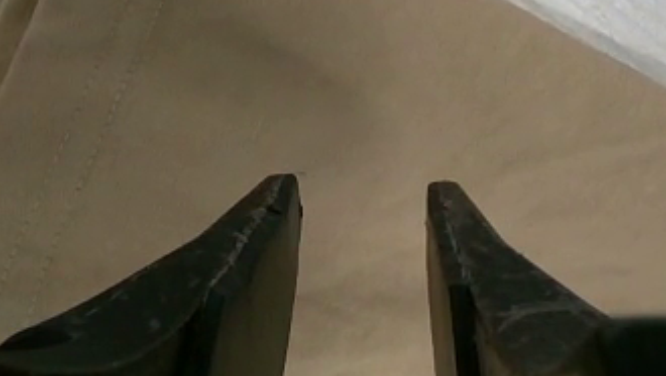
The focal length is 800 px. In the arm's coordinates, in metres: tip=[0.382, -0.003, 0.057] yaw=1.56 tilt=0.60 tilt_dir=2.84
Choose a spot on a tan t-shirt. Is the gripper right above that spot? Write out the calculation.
Tan t-shirt: pixel (366, 83)
Where the gripper would land: (334, 128)
Error right in the picture ≈ 0.007 m
Error up in the picture ≈ 0.010 m
Picture right, in the arm's axes = (cos(yaw), sin(yaw)) = (cos(1.56), sin(1.56)) = (0.011, 1.000)
Picture up, in the arm's axes = (-sin(yaw), cos(yaw)) = (-1.000, 0.011)
Move = error right × picture right + error up × picture up = 0.007 × (0.011, 1.000) + 0.010 × (-1.000, 0.011) = (-0.010, 0.007) m
Target = tip + move = (0.382, -0.003) + (-0.010, 0.007) = (0.372, 0.004) m
Distance to move = √((-0.010)² + 0.007²) = 0.012 m
Lined up (within 0.02 m)? 0.012 < 0.02, so yes
